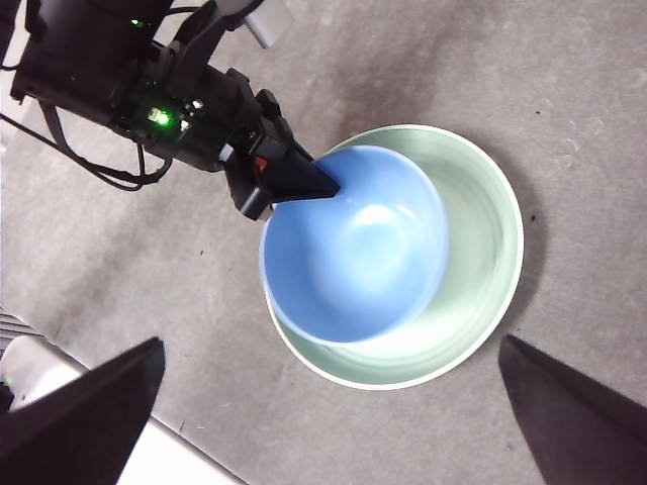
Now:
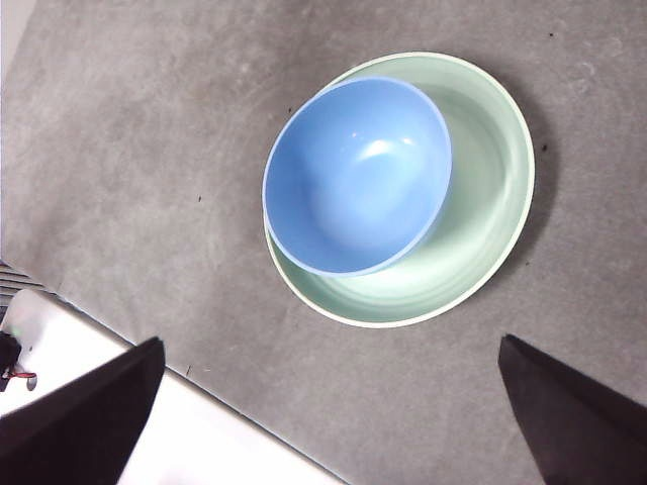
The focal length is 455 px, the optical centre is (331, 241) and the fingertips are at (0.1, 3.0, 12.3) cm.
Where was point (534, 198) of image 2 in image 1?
[524, 266]
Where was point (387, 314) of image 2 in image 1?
[382, 376]
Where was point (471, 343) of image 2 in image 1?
[465, 407]
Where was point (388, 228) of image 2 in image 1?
[385, 297]
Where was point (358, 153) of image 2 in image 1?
[355, 220]
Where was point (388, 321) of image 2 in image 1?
[383, 383]
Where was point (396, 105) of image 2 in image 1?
[391, 175]
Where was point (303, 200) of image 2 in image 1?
[301, 266]
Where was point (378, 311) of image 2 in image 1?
[373, 372]
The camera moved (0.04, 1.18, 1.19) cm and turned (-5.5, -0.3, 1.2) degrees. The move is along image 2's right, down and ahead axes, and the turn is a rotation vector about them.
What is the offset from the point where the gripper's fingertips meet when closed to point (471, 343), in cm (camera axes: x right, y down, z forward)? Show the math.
Same point in image 1: (465, 407)
Lens distortion: small
Without the rotation = (465, 407) rotated by (5.5, 0.3, -1.2) degrees = (467, 357)
Disparity in y = 357 - 343 = 14 px
Pixels from centre = 357 - 241 = 116 px
Depth = (focal length · move down - pixels from centre · move ahead) / disparity = (455 · 1.18 - 116 · 1.19) / 14 = (536.9 - 138.04) / 14 = 398.86 / 14 = 28.5 cm
Right of the camera = (x - centre x) · depth / focal length = (471 - 331) · 28.5 / 455 = 8.8 cm
Down from the camera = (y - centre y) · depth / focal length = (343 - 241) · 28.5 / 455 = 6.4 cm
From the fingertips = (right, down, depth) - fingertips = (8.8, 6.4, 28.5) - (0.1, 3.0, 12.3) = (8.7, 3.4, 16.2) cm
Between the fingers? no
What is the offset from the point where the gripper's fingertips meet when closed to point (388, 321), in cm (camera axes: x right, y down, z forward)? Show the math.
Same point in image 1: (383, 383)
Lens distortion: small
Without the rotation = (383, 383) rotated by (5.5, 0.3, -1.2) degrees = (387, 335)
Disparity in y = 335 - 321 = 14 px
Pixels from centre = 335 - 241 = 94 px
Depth = (focal length · move down - pixels from centre · move ahead) / disparity = (455 · 1.18 - 94 · 1.19) / 14 = (536.9 - 111.86) / 14 = 425.04 / 14 = 30.4 cm
Right of the camera = (x - centre x) · depth / focal length = (388 - 331) · 30.4 / 455 = 3.8 cm
Down from the camera = (y - centre y) · depth / focal length = (321 - 241) · 30.4 / 455 = 5.3 cm
From the fingertips = (right, down, depth) - fingertips = (3.8, 5.3, 30.4) - (0.1, 3.0, 12.3) = (3.7, 2.3, 18.1) cm
Between the fingers? no
